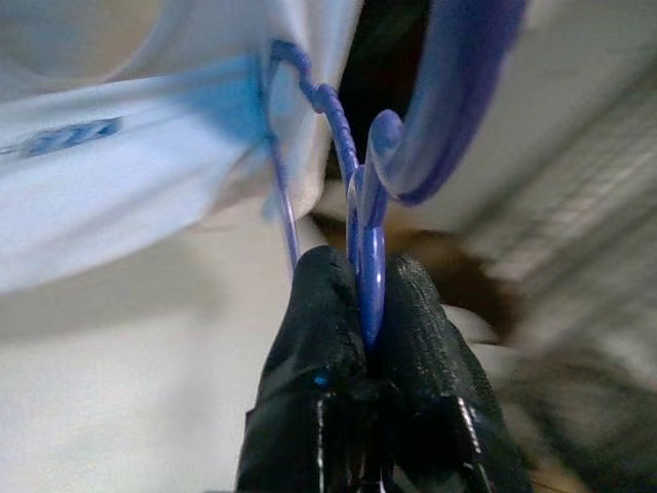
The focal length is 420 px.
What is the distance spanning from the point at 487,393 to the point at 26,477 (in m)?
0.329

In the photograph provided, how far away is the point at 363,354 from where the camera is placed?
65mm

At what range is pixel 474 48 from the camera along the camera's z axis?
65mm

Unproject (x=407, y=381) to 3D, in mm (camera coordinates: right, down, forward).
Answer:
(11, 20, 61)

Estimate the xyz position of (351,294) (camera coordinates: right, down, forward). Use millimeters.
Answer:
(4, 9, 74)

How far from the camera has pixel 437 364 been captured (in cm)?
6.2

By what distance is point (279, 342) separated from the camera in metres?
0.066

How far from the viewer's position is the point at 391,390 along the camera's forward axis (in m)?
0.062

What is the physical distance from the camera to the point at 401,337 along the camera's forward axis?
0.218 ft

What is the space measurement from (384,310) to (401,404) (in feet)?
0.055

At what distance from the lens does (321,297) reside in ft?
0.232

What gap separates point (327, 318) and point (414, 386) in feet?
0.053

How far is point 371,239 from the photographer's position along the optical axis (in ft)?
0.252

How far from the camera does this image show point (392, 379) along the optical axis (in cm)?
6.3

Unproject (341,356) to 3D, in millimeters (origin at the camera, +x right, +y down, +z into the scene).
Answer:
(2, 16, 60)
